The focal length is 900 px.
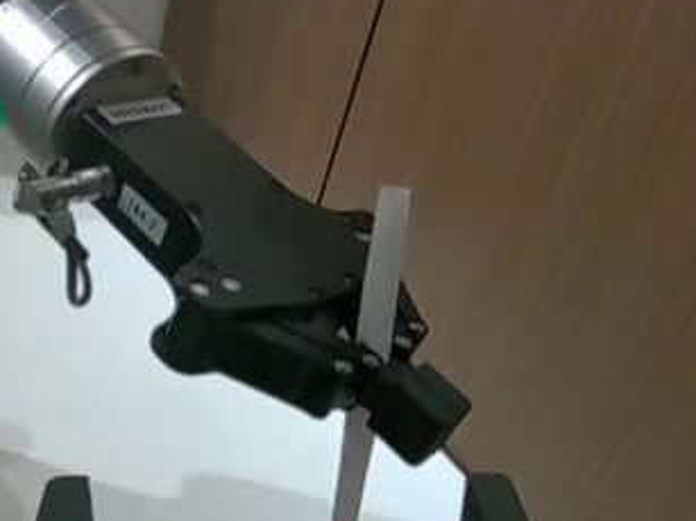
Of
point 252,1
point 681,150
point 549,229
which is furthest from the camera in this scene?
point 252,1

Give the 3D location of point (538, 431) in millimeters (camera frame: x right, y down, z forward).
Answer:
(117, 107, 572)

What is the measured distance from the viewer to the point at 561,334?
0.557m

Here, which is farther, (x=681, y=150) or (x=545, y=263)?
(x=545, y=263)

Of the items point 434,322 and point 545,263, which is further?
point 434,322

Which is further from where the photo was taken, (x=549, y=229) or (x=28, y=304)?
(x=28, y=304)

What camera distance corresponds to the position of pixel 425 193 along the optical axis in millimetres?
654

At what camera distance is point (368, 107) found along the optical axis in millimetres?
703

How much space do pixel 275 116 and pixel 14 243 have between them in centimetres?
25.8

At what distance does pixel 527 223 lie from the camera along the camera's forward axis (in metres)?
0.577

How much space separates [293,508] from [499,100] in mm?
288

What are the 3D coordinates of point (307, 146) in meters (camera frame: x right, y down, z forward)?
(-0.036, -0.097, 0.776)

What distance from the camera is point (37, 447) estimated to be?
51.6cm

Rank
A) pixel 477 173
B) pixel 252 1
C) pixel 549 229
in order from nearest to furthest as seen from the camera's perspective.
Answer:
1. pixel 549 229
2. pixel 477 173
3. pixel 252 1

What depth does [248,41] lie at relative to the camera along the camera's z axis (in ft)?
2.790

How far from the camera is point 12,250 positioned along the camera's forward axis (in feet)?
2.331

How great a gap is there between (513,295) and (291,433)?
173mm

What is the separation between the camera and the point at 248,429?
0.601 m

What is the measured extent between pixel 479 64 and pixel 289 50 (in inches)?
9.39

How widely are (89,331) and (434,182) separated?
0.888ft

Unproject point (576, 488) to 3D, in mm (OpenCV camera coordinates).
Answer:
(135, 136, 549)

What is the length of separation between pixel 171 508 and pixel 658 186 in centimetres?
32.2

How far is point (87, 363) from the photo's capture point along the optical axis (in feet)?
1.992
